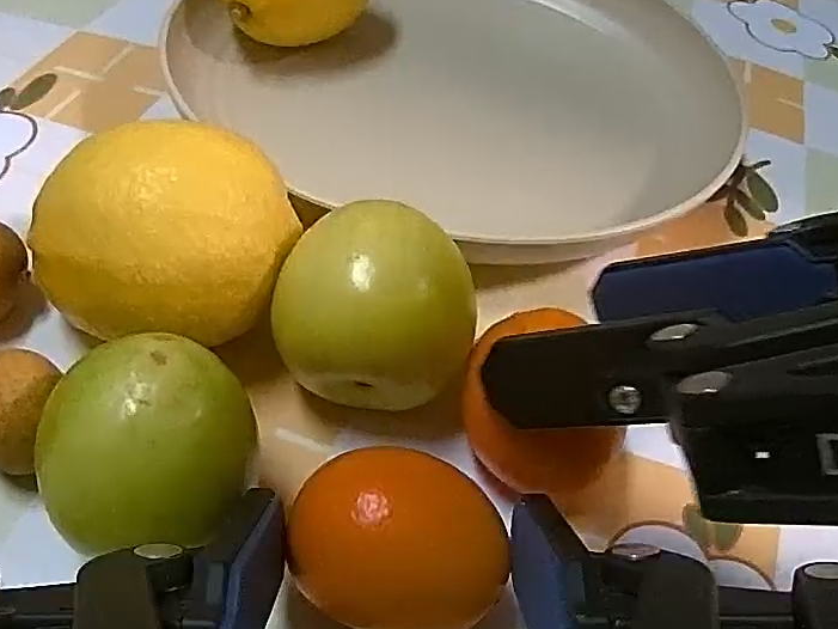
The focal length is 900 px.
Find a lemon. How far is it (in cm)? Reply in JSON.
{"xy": [164, 223], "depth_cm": 18.7}
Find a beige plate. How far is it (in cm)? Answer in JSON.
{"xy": [509, 87], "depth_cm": 30.8}
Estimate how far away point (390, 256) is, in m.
0.19
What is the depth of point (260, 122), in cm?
28.2
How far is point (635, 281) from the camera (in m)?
0.20
